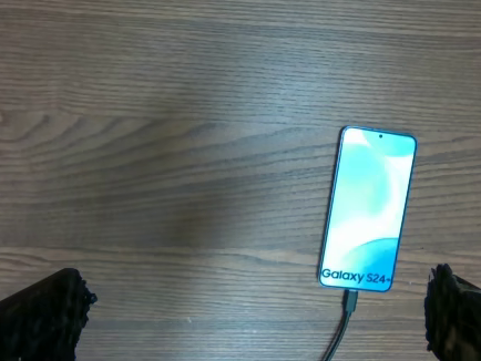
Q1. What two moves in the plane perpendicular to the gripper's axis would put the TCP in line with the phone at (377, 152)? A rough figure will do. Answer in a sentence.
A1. It's 11 cm to the right and 7 cm down in the gripper's frame.

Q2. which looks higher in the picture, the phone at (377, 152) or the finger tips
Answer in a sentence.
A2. The phone at (377, 152) is higher in the picture.

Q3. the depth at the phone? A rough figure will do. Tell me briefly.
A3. 34 cm from the camera.

